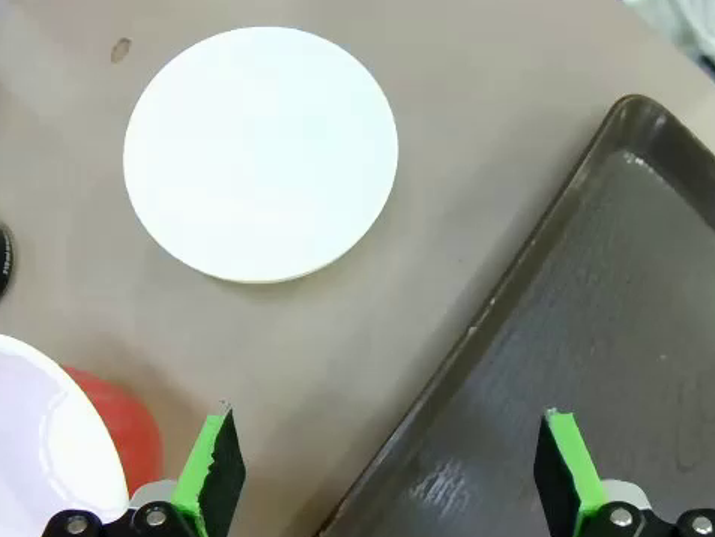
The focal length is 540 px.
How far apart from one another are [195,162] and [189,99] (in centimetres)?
2.9

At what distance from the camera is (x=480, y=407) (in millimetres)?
245

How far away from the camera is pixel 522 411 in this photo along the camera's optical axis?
24.6cm

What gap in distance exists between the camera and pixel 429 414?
239 millimetres

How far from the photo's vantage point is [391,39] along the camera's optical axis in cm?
28.2

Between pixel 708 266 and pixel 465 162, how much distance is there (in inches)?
6.15

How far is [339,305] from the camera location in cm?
25.3

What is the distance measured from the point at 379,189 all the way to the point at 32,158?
0.190m

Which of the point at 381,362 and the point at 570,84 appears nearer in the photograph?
the point at 381,362

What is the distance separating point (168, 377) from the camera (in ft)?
0.787

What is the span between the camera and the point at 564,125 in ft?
0.926

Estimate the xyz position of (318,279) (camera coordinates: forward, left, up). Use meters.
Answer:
(0.255, 0.018, -0.005)

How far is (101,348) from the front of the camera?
9.41 inches

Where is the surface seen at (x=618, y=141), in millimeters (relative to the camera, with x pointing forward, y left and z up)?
(278, -147, 72)

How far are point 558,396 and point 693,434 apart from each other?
0.299 feet

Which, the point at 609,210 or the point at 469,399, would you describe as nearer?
the point at 469,399

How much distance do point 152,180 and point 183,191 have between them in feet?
0.046

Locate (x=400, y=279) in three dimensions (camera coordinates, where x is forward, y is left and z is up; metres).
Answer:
(0.258, -0.021, -0.005)

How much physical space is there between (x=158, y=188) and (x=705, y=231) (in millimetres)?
291

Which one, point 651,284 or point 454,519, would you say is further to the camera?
point 651,284

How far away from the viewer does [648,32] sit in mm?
304
